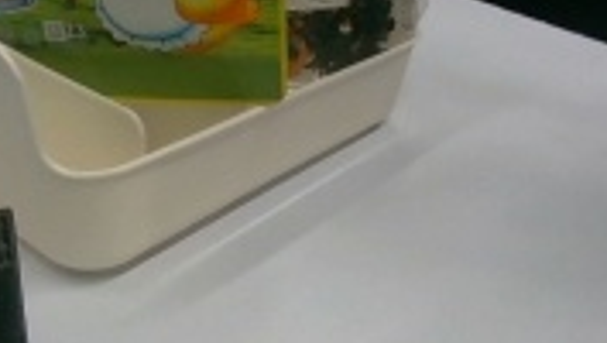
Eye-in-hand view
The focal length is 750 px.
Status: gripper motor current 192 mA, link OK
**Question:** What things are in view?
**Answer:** A cream plastic bin, a green item with a colourful picture, another item with a dark pattern, a white surface and a dark object at the left edge.

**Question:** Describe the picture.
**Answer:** A slightly blurry close-up shows a cream open-topped plastic bin on a white surface, with colourful printed items standing in it.

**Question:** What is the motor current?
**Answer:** The gripper motor current is 192 mA.

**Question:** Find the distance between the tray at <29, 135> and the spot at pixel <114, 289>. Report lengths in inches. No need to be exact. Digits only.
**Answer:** 3

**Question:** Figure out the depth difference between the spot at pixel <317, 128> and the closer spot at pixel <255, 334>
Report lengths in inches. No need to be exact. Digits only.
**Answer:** 3

